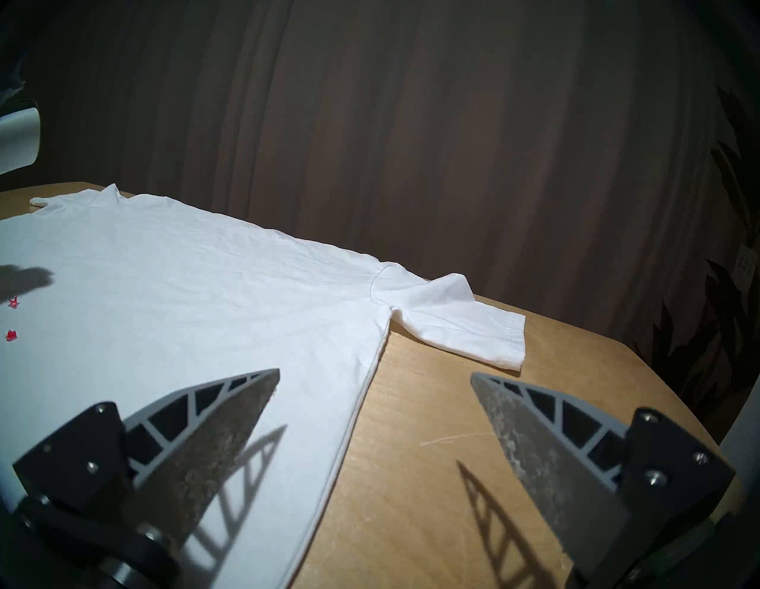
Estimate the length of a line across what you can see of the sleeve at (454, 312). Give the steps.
Actual span ≈ 17.8 cm
Edges: (371, 286), (523, 334)
Span in the image = √((523 - 371)² + (334 - 286)²) = 159 px
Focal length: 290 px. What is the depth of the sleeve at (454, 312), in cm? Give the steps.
Distance = focal length × actual span / span in the image = 290 × 17.8 / 159 = 32.5 cm
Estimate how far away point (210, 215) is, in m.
0.475
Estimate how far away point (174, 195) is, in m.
1.136
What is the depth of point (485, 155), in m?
0.872
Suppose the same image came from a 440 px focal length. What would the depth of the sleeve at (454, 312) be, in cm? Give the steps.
Distance = focal length × actual span / span in the image = 440 × 17.8 / 159 = 49.3 cm
